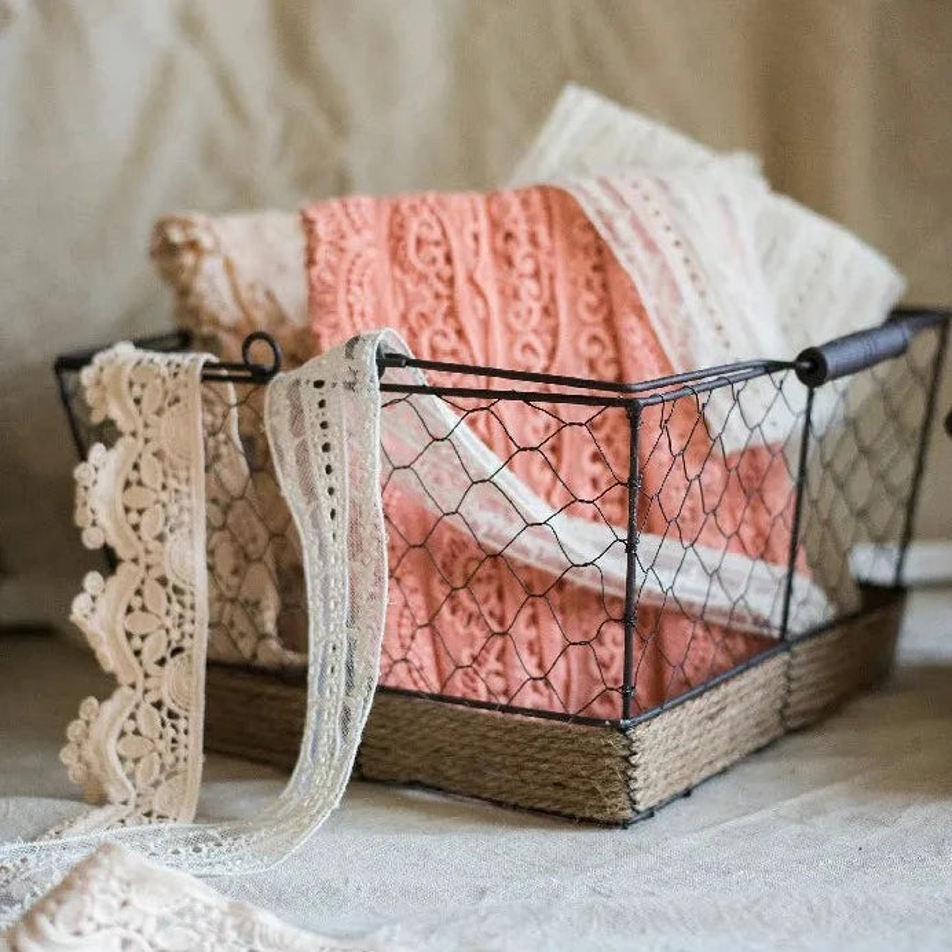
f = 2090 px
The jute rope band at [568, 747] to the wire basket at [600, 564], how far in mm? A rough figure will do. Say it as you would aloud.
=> seventy-two millimetres
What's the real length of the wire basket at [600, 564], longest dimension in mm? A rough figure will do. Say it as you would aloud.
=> two hundred eighty-one millimetres
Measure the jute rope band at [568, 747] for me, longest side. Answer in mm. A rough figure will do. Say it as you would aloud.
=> two hundred sixty-four millimetres
